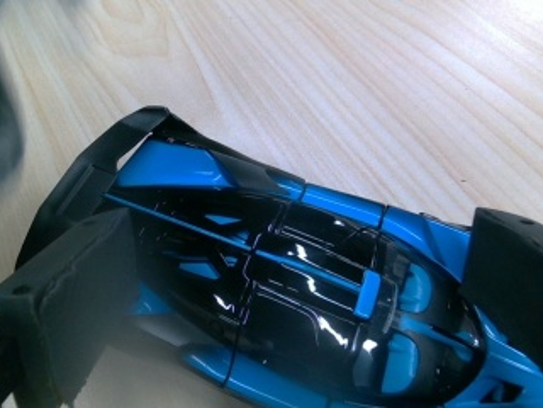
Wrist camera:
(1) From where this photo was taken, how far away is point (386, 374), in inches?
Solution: 3.3
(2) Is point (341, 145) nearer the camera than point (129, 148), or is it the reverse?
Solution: point (129, 148)
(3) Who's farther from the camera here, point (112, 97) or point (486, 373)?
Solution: point (112, 97)
